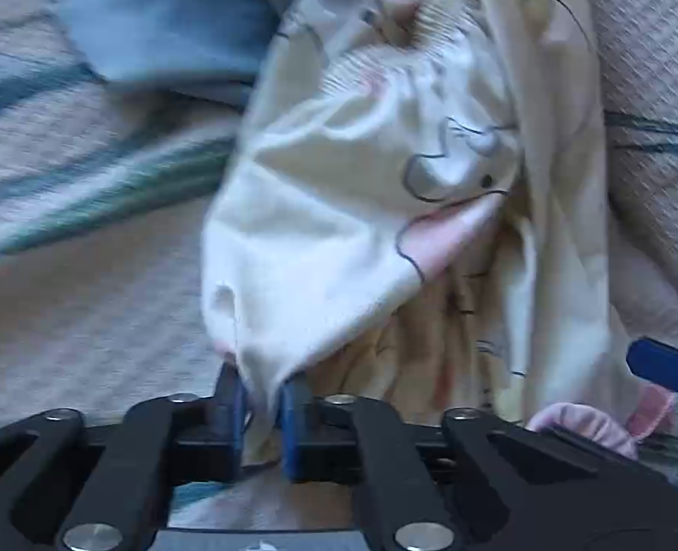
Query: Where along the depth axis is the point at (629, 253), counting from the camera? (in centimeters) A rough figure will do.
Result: 30 cm
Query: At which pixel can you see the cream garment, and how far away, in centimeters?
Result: (397, 190), 19 cm
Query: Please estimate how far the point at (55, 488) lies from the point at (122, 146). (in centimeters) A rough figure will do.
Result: 17 cm
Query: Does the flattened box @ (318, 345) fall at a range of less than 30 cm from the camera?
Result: flattened box not visible
